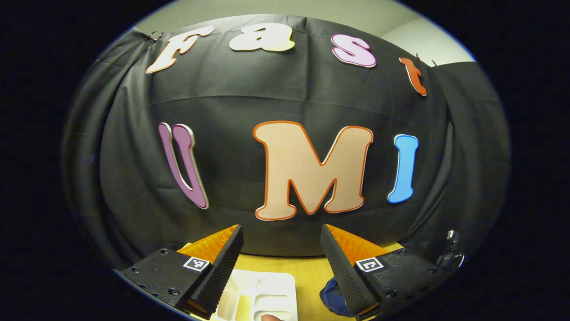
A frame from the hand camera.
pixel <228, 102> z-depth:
311 mm.
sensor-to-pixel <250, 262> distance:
430 mm.
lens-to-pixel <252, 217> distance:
365 mm.
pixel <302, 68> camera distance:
301 mm.
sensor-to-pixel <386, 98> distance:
340 mm.
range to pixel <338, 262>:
78 mm.
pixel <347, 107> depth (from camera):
330 mm.
